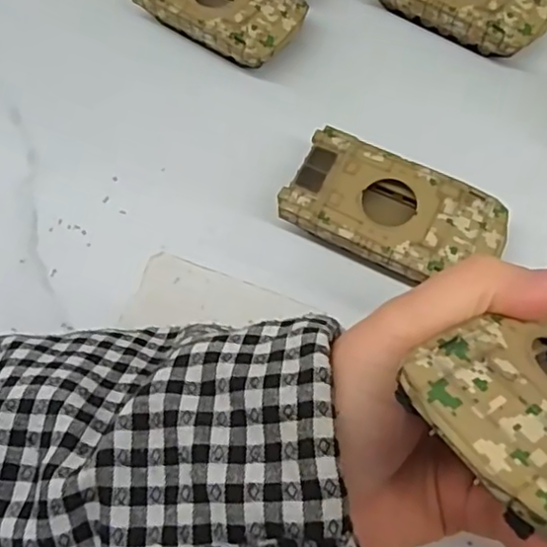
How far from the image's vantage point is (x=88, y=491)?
171 mm

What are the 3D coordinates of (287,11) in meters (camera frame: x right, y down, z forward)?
(0.008, -0.144, 0.328)

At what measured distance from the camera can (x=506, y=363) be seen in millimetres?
160

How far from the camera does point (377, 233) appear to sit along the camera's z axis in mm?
275

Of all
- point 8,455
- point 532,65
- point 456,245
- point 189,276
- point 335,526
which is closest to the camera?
point 335,526

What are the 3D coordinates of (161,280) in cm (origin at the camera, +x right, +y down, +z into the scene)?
(-5.4, 0.3, 29.7)

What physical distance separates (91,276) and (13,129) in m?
0.104

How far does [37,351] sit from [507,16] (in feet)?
0.915

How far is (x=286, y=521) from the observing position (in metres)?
0.159

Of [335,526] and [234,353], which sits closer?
[335,526]

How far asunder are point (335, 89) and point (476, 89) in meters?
0.076

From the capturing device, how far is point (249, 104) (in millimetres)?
328

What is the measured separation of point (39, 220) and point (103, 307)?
0.060 meters

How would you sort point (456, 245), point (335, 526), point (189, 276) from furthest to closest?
1. point (189, 276)
2. point (456, 245)
3. point (335, 526)

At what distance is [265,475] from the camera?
165 mm

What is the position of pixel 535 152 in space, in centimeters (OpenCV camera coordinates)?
(13.3, -6.2, 31.3)

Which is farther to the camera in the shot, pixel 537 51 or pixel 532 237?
pixel 537 51

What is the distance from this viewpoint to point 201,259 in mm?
302

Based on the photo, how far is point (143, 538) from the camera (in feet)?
0.554

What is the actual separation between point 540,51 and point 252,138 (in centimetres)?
16.7

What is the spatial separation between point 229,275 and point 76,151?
112 millimetres

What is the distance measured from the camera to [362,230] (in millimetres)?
275

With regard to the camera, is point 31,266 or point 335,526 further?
point 31,266
